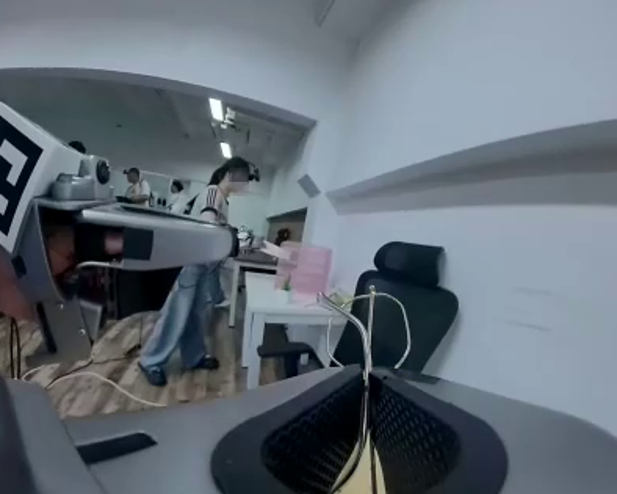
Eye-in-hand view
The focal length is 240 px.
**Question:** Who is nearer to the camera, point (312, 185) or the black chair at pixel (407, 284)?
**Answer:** the black chair at pixel (407, 284)

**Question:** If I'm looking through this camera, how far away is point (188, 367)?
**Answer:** 155.1cm

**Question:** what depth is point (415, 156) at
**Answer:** 85.4cm

